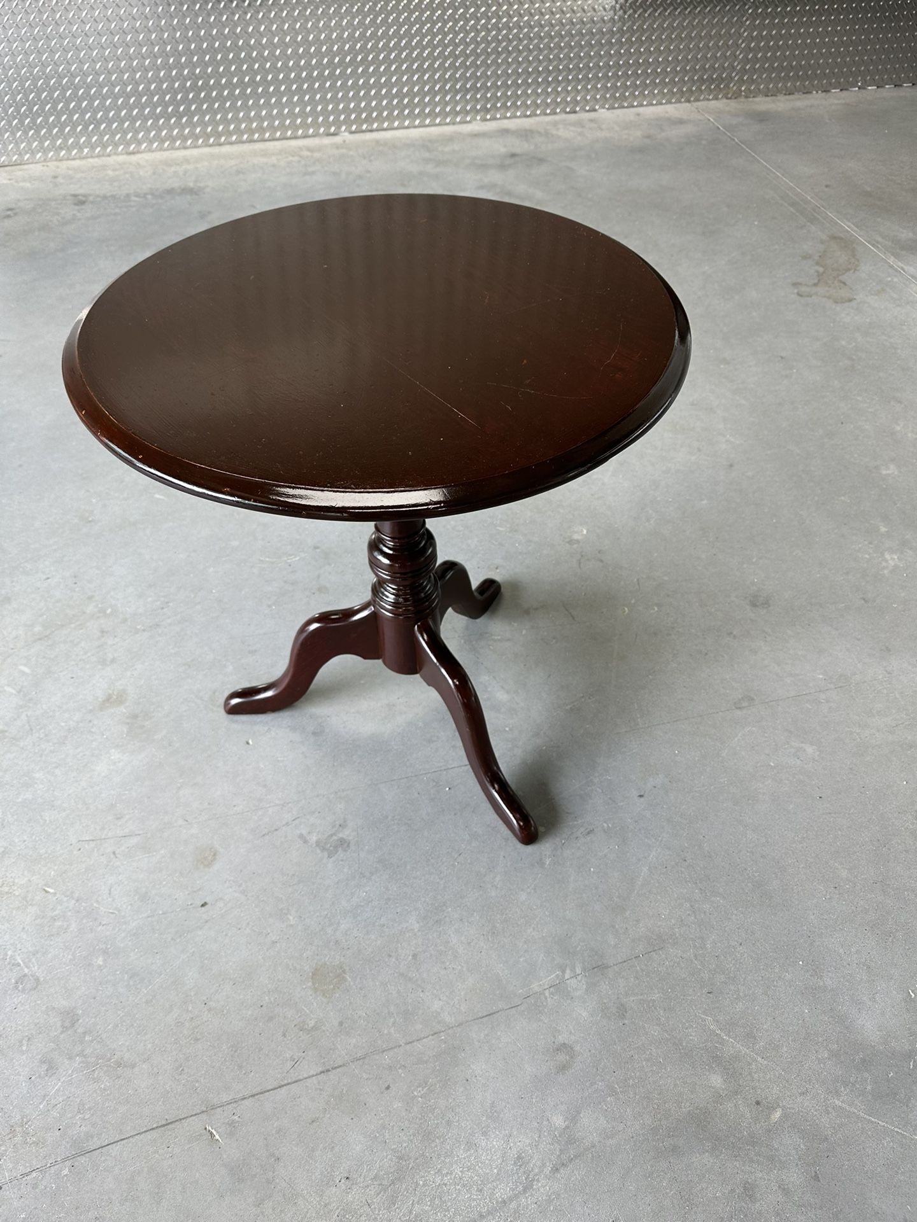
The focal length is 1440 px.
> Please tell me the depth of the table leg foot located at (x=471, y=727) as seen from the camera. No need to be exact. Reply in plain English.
Its depth is about 5 ft.
